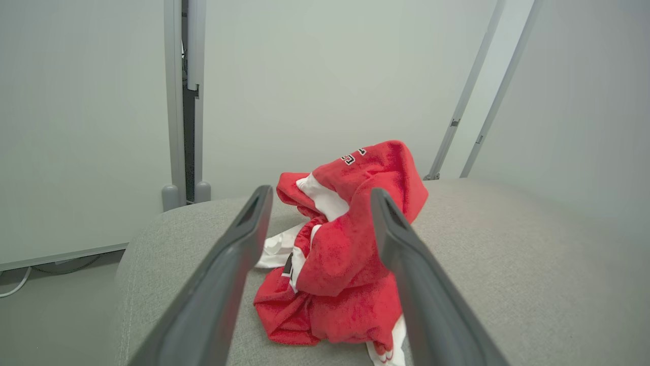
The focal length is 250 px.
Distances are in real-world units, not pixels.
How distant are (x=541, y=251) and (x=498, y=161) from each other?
0.707 meters

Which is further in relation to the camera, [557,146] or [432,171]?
[432,171]

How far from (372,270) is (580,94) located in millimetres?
973

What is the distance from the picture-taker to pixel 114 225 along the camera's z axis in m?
0.605

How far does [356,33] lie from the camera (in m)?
0.700

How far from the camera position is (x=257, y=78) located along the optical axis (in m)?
0.625

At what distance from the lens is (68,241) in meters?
0.563

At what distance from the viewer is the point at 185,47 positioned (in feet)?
1.737

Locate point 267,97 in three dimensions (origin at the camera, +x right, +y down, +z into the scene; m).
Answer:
(-0.149, -0.221, 0.661)

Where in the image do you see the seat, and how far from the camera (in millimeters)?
(507, 264), 373 millimeters

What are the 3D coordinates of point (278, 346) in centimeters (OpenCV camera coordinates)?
(-4.0, 14.7, 21.7)

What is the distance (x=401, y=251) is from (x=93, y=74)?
0.652m

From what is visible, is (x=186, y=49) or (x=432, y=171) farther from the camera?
(x=432, y=171)

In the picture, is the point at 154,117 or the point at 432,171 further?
the point at 432,171

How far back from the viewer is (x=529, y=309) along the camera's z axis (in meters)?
0.303

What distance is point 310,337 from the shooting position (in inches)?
8.56

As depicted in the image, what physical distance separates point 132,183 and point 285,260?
0.538 meters

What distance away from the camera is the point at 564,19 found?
2.396 ft
